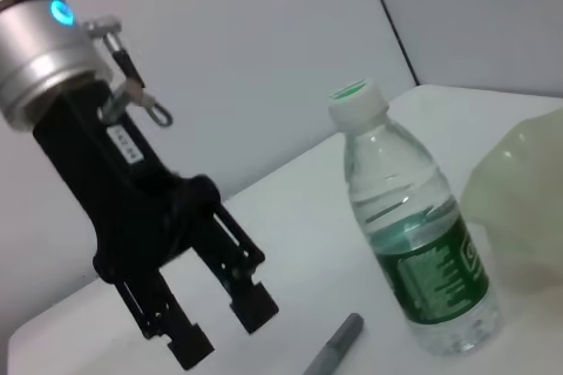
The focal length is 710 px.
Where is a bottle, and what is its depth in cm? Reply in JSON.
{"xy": [406, 209], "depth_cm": 40.9}
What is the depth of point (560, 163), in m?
0.545
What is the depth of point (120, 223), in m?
0.386
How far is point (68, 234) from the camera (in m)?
0.840
